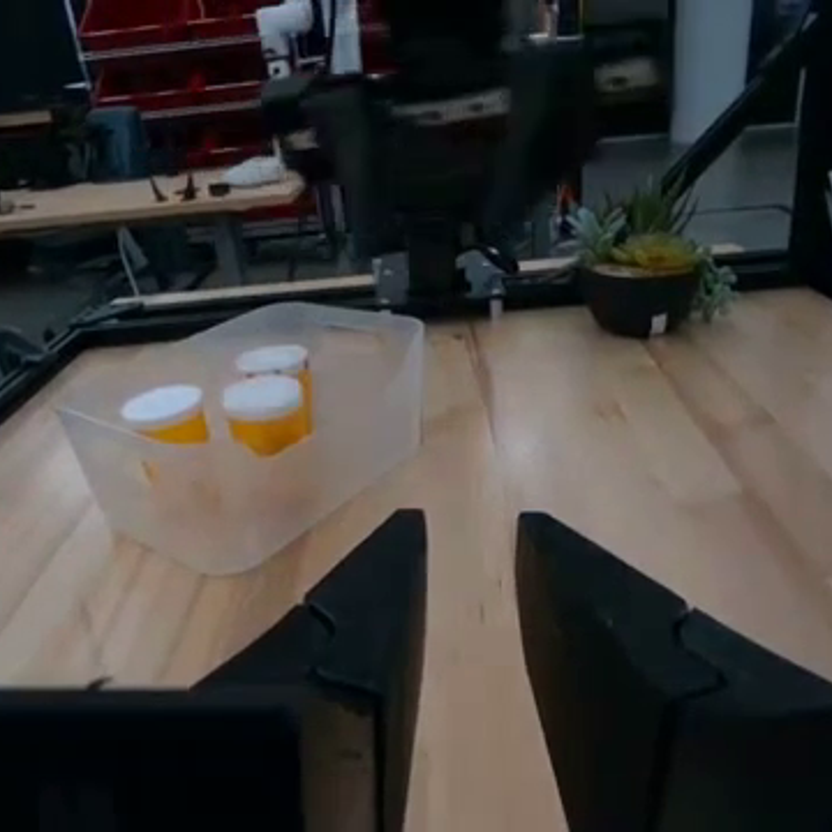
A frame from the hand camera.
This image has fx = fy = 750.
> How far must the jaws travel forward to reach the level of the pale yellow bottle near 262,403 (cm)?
29.9 centimetres
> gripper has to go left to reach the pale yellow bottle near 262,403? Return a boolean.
True
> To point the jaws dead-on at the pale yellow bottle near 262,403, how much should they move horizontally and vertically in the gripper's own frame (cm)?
Left 9.6 centimetres, then down 7.6 centimetres
